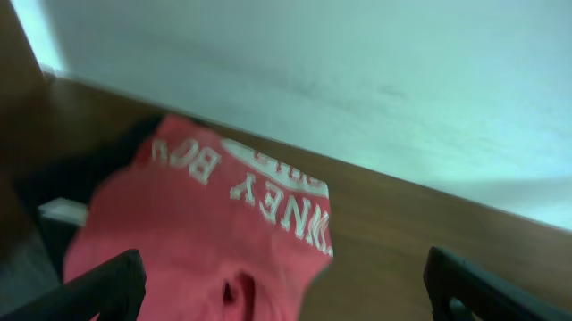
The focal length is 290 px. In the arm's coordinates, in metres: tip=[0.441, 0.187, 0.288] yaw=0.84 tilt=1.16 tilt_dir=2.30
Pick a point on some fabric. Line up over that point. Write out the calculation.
Fabric: pixel (199, 237)
Going straight down, the gripper lands: below the image
Offset right in the image ≈ -0.037 m
Offset up in the image ≈ 0.073 m
Image right, in the arm's axes = (cos(yaw), sin(yaw)) = (cos(0.84), sin(0.84)) = (0.667, 0.745)
Image up, in the arm's axes = (-sin(yaw), cos(yaw)) = (-0.745, 0.667)
Move = offset right × image right + offset up × image up = -0.037 × (0.667, 0.745) + 0.073 × (-0.745, 0.667) = (-0.079, 0.021) m
New position = tip + move = (0.441, 0.187) + (-0.079, 0.021) = (0.362, 0.208) m
Distance to move = √((-0.079)² + 0.021²) = 0.082 m
Lined up before the move (within 0.02 m)? 0.082 ≥ 0.02, so no
